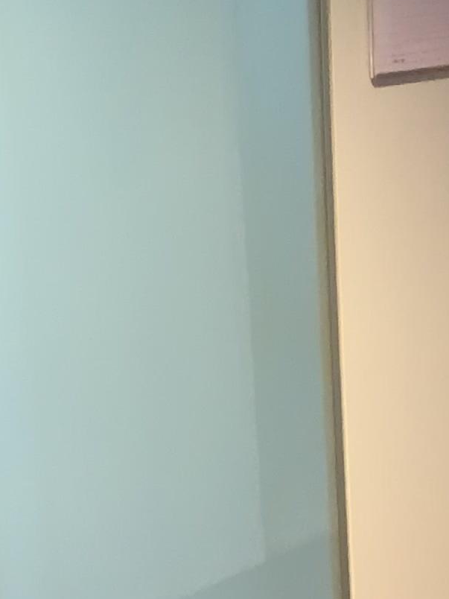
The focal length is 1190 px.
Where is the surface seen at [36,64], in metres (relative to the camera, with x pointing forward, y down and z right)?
(0.98, -0.20, -0.16)

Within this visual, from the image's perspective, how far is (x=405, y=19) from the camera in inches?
50.0

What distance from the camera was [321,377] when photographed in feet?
4.12

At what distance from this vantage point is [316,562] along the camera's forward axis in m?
1.29

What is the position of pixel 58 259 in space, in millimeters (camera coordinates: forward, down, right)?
(1025, -34, -143)

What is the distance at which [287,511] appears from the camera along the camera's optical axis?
4.12ft

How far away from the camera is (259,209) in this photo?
3.87ft

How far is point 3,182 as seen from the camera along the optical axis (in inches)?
38.5

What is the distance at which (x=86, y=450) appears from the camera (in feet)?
3.51

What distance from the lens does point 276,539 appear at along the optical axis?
1.25m

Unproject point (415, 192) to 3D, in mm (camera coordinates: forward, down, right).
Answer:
(1320, -116, 209)

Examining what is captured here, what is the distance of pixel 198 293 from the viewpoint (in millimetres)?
1136
